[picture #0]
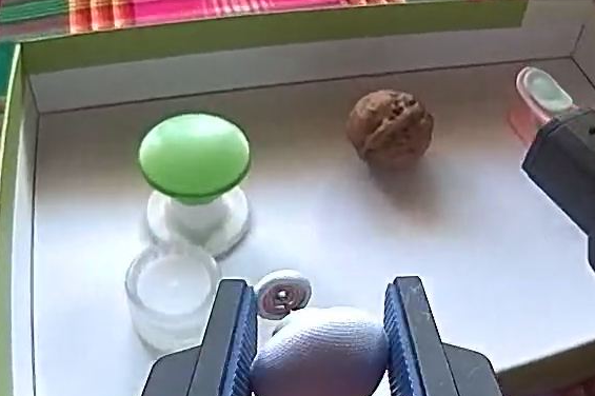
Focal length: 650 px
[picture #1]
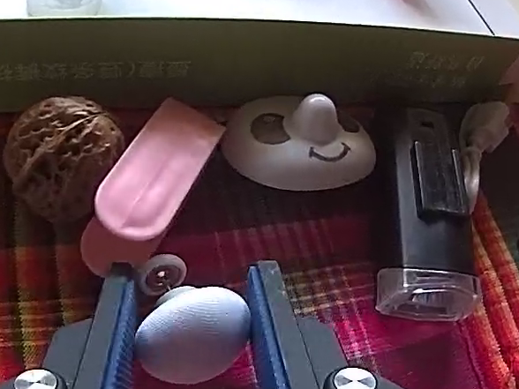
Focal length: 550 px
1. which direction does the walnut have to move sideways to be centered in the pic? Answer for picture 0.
left
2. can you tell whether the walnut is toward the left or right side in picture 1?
left
